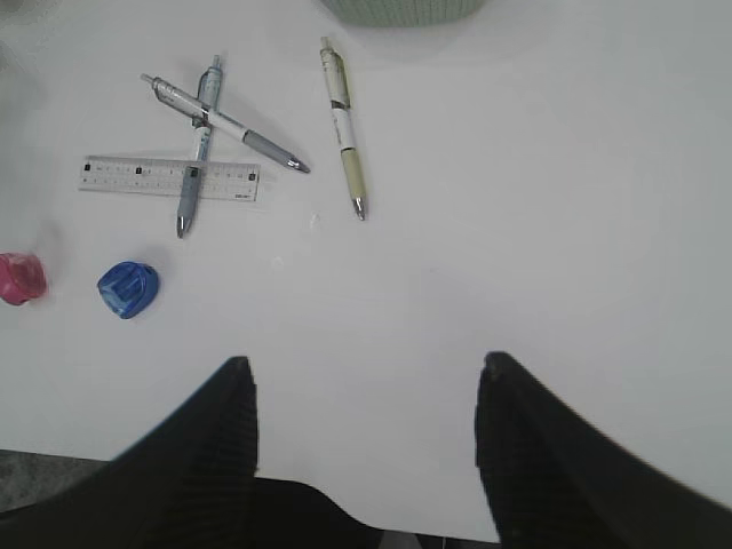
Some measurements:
Distance between the pens @ (x=343, y=126) and pixel (x=448, y=195) please
Roughly is fine.
4 inches

How far is pixel (x=448, y=195) from where the picture was taken? Roughly is fine.
16 inches

how far between pixel (x=713, y=198) and pixel (x=252, y=264)
Roughly is fine.
13 inches

How much distance separates the camera from the pens @ (x=343, y=126)? Roughly is fine.
17 inches

